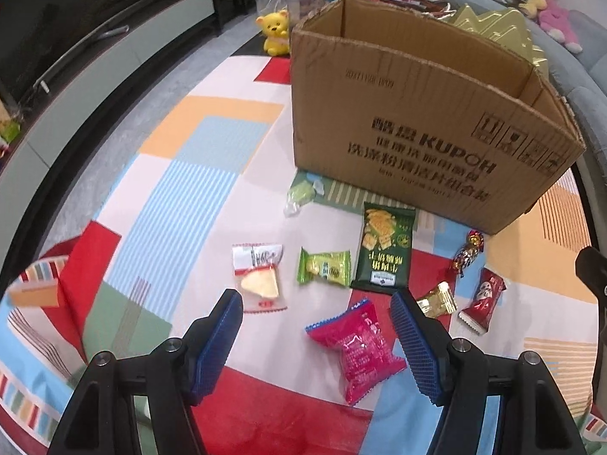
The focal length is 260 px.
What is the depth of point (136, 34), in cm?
74.4
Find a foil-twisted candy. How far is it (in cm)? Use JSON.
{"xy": [469, 253], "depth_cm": 21.5}
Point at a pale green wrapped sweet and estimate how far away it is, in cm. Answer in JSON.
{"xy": [300, 193], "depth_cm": 25.2}
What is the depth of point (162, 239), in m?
0.24
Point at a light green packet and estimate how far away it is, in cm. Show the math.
Position in the image: (324, 268)
Endpoints: (298, 266), (351, 269)
Apparent size = sqrt((351 - 298)**2 + (269 - 266)**2) = 53 px
Real size ~ 4.5 cm
Depth = focal length * real size / apparent size = 260 * 4.5 / 53 = 22.1 cm
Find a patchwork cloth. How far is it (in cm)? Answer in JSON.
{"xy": [182, 174], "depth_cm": 27.6}
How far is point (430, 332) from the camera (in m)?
0.08
